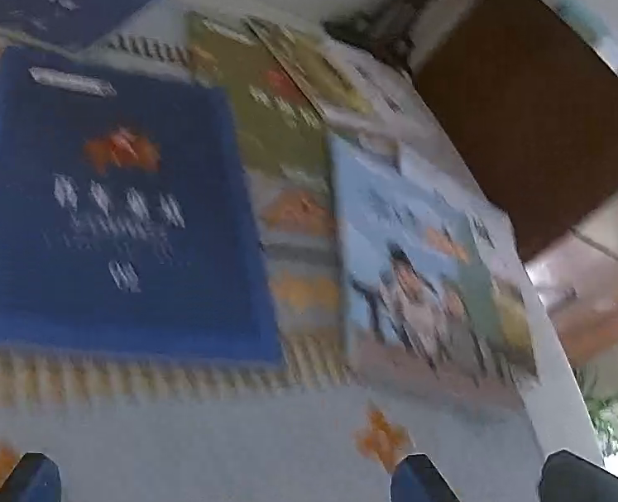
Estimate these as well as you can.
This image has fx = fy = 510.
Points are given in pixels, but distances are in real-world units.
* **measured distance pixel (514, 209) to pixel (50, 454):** 60 cm
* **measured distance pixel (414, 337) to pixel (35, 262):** 23 cm
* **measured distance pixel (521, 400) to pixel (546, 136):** 36 cm
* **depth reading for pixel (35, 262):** 20 cm
